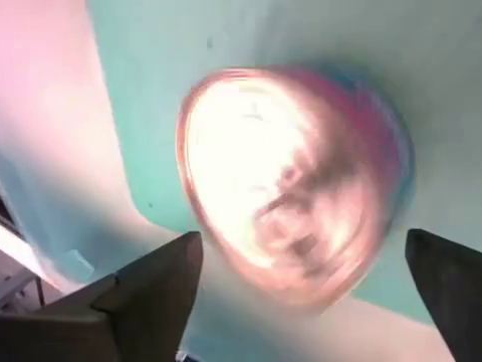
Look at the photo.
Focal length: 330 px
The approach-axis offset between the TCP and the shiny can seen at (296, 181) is 1.9 centimeters.
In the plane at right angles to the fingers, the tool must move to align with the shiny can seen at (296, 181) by 0.2 centimeters to the left and 1.5 centimeters up.
